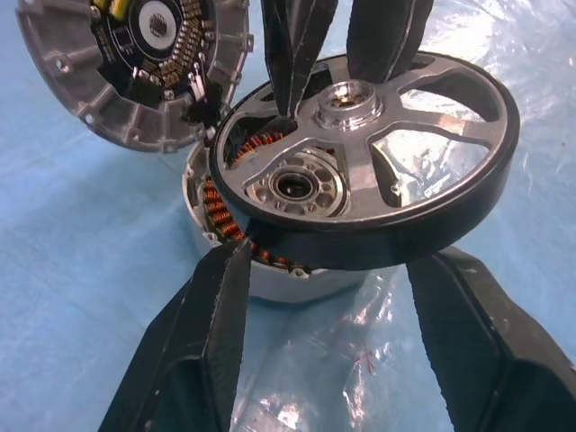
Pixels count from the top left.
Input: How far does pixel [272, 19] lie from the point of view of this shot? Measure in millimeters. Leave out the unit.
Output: 96
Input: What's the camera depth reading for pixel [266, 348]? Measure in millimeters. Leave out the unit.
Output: 133
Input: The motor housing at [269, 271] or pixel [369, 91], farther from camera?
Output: motor housing at [269, 271]
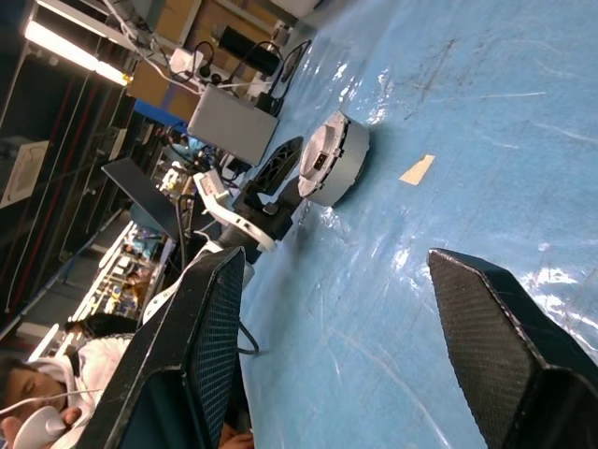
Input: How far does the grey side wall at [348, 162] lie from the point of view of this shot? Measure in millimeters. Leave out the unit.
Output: 335
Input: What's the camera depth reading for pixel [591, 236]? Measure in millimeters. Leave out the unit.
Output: 140
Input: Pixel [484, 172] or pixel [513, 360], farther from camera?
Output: pixel [484, 172]
